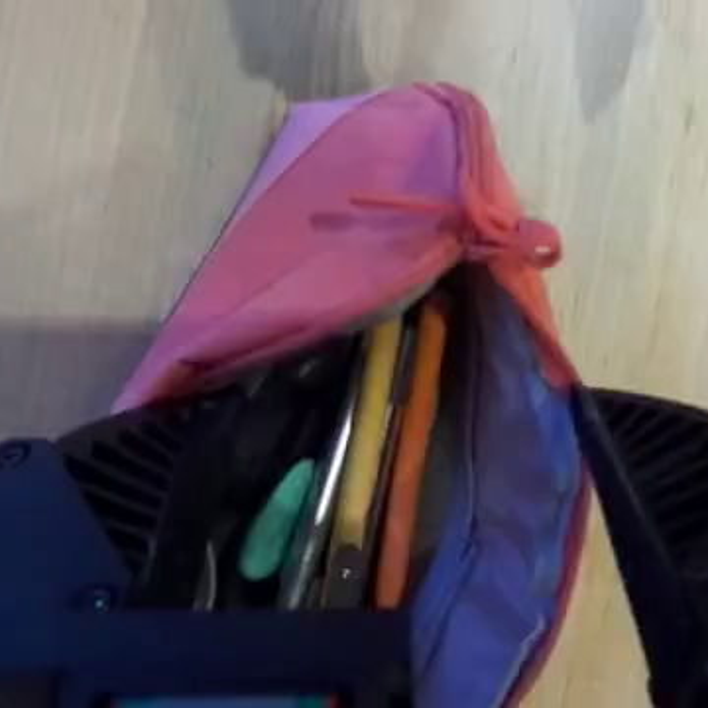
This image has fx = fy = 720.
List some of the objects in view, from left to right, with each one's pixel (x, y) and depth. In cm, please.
1. silver pen: [309, 539], 23.6 cm
2. orange pen: [419, 413], 24.6 cm

